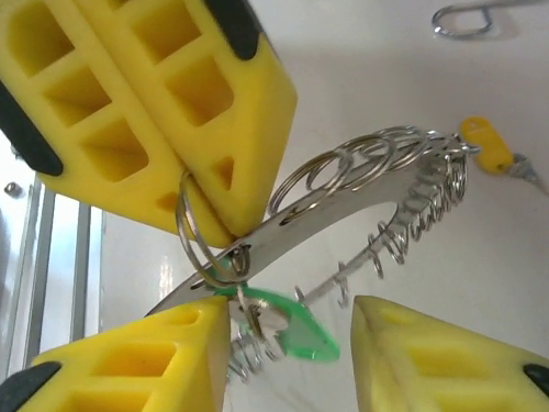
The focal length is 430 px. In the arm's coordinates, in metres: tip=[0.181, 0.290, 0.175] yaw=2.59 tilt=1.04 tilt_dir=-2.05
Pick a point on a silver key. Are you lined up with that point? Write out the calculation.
Silver key: pixel (521, 169)
Spot straight below the gripper: (329, 390)
Offset right in the image ≈ 0.131 m
Offset up in the image ≈ 0.126 m
Image right, in the arm's axes = (cos(yaw), sin(yaw)) = (cos(2.59), sin(2.59)) = (-0.852, 0.524)
Image up, in the arm's axes = (-sin(yaw), cos(yaw)) = (-0.524, -0.852)
Move = offset right · image right + offset up · image up = 0.131 · (-0.852, 0.524) + 0.126 · (-0.524, -0.852) = (-0.178, -0.039) m
Goal = tip + move = (0.181, 0.290) + (-0.178, -0.039) = (0.003, 0.251) m
Length of the move = √((-0.178)² + (-0.039)²) = 0.182 m
Lined up (within 0.02 m)? 0.182 ≥ 0.02, so no
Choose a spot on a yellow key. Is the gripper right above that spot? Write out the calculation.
Yellow key: pixel (496, 158)
Spot straight below the gripper: (329, 390)
Offset right in the image ≈ 0.116 m
Offset up in the image ≈ 0.134 m
Image right, in the arm's axes = (cos(yaw), sin(yaw)) = (cos(2.59), sin(2.59)) = (-0.852, 0.524)
Image up, in the arm's axes = (-sin(yaw), cos(yaw)) = (-0.524, -0.852)
Move = offset right · image right + offset up · image up = 0.116 · (-0.852, 0.524) + 0.134 · (-0.524, -0.852) = (-0.169, -0.053) m
Goal = tip + move = (0.181, 0.290) + (-0.169, -0.053) = (0.012, 0.237) m
Length of the move = √((-0.169)² + (-0.053)²) = 0.177 m
Lined up (within 0.02 m)? 0.177 ≥ 0.02, so no
